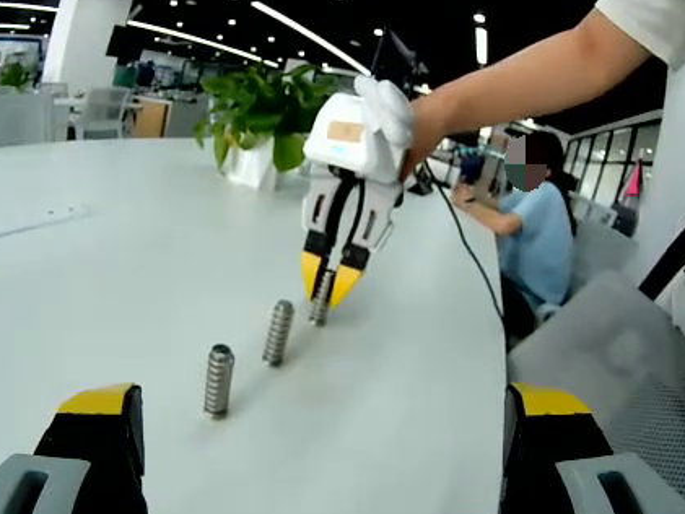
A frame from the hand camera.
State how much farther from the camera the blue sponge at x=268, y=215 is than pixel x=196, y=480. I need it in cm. I don't see a blue sponge.
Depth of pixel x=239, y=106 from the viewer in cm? 66.9 cm.
